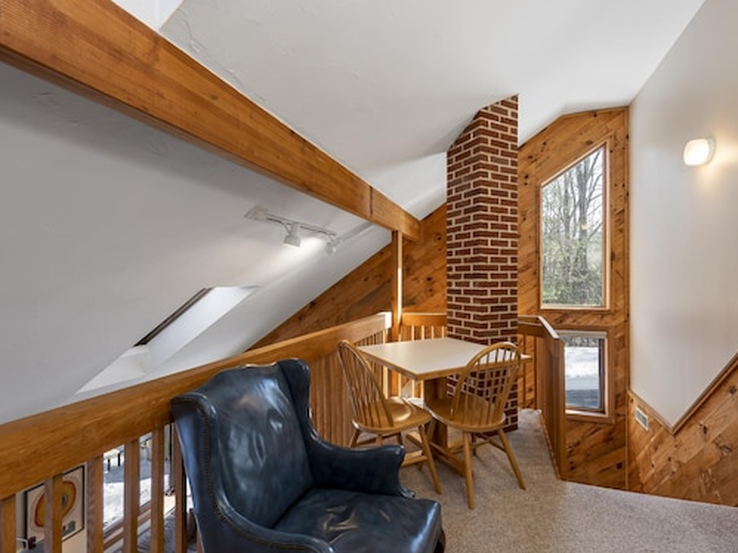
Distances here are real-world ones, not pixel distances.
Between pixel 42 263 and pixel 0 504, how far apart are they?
1.10m

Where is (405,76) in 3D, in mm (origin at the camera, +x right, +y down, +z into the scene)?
(194, -1041, 2080)

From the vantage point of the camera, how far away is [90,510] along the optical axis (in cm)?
112

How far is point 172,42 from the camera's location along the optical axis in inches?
48.4

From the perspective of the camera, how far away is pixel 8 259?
5.02 ft

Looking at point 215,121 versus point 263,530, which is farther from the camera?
point 215,121

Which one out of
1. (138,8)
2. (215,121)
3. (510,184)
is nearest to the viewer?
(138,8)

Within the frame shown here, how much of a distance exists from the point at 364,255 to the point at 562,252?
2485 mm

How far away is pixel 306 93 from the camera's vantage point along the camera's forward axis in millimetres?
1758

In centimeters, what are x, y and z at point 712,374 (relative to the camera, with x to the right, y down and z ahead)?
(248, 71, 284)

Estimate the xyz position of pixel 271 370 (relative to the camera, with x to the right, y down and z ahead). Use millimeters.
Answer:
(-409, 396, 1682)

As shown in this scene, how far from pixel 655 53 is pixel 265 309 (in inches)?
182

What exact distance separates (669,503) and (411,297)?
11.2 feet

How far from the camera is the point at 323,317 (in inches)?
217

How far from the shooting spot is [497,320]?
3288 mm

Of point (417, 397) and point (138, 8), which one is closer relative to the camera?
point (138, 8)

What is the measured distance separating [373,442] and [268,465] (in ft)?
5.13

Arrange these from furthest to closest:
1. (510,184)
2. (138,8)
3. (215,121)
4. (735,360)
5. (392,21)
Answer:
1. (510,184)
2. (735,360)
3. (392,21)
4. (215,121)
5. (138,8)

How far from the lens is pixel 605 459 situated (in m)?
4.47

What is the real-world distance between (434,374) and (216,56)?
1760 millimetres

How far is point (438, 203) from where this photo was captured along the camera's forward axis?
200 inches

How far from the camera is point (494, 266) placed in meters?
3.29
